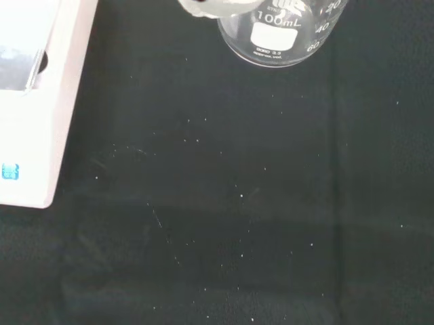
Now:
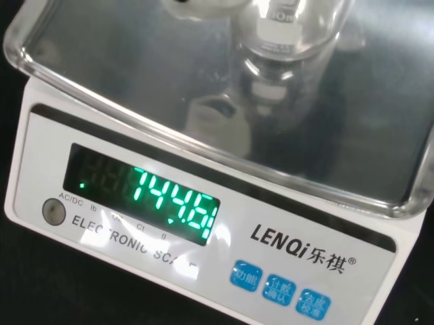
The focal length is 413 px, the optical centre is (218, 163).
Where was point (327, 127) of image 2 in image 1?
out of view
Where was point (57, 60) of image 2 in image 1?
out of view
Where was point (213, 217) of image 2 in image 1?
out of view
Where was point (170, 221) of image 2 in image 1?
out of view
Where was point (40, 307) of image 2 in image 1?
out of view
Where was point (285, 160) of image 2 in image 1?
out of view
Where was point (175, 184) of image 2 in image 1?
out of view
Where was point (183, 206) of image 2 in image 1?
out of view
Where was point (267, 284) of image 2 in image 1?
out of view
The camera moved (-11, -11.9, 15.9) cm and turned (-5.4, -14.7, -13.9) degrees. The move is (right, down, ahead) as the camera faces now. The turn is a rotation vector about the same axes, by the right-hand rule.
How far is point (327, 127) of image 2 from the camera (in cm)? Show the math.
In image 1: out of view, so can't triangulate
Estimated depth ≈ 17.0 cm
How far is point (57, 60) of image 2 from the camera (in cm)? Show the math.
In image 1: out of view, so can't triangulate
Estimated depth ≈ 17.9 cm
